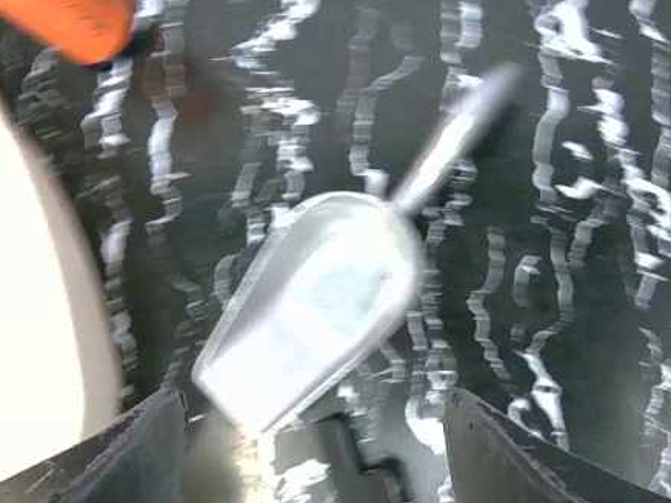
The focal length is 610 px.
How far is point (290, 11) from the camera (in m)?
0.370
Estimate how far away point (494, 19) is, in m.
0.333
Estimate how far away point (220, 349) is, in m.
0.333
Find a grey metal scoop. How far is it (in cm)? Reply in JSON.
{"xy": [330, 283], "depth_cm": 34.5}
